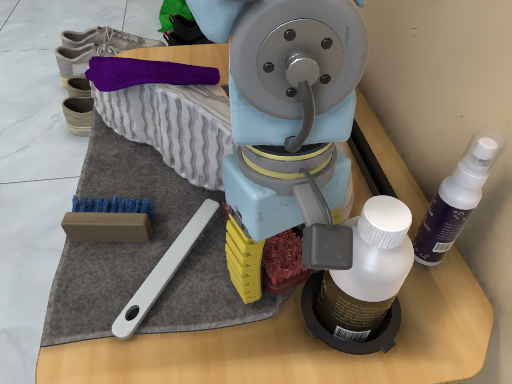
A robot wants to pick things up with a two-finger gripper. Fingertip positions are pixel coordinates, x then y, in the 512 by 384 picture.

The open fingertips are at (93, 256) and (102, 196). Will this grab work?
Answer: Yes

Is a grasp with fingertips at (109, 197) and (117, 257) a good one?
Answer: Yes

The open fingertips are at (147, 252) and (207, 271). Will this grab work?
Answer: Yes

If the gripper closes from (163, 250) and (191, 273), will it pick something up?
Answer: Yes

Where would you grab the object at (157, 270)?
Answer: [[155, 259], [190, 277]]

